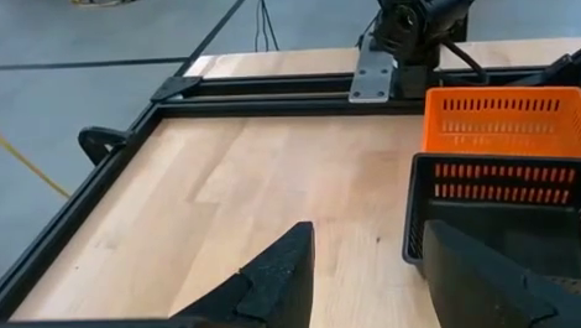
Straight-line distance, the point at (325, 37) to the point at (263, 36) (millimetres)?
A straight line from the point at (325, 37) to the point at (263, 36) would be 445 mm long.
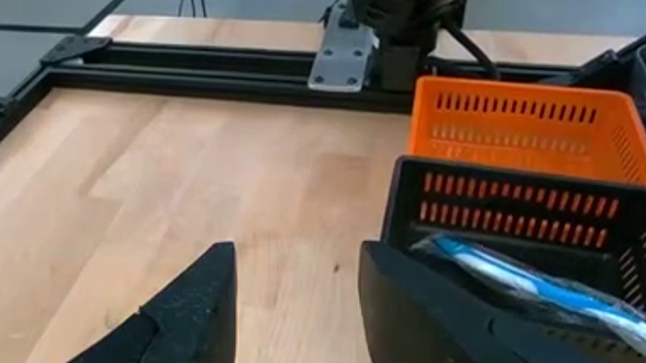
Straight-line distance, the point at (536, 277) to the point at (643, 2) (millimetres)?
A straight line from the point at (536, 277) to the point at (643, 2) would be 2648 mm long.
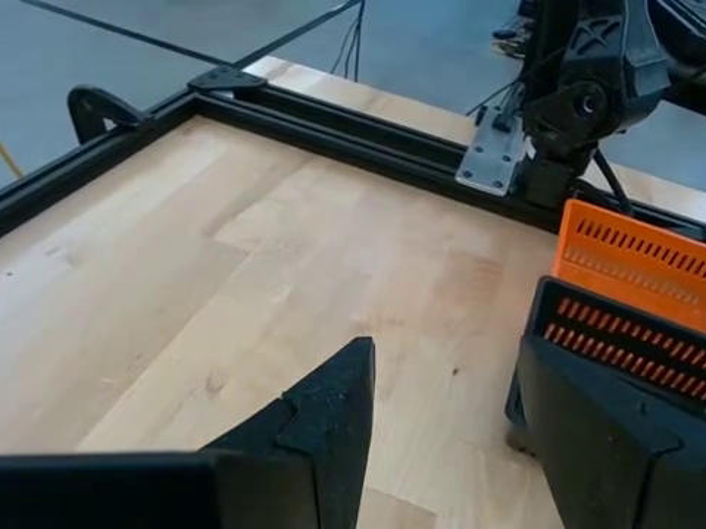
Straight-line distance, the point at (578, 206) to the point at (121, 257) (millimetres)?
A straight line from the point at (578, 206) to the point at (121, 257) would be 347 mm long.
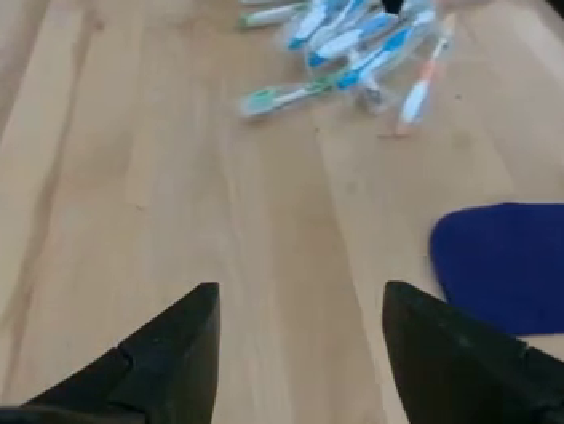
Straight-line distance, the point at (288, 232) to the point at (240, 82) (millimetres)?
A straight line from the point at (288, 232) to the point at (240, 82) would be 164 mm long.
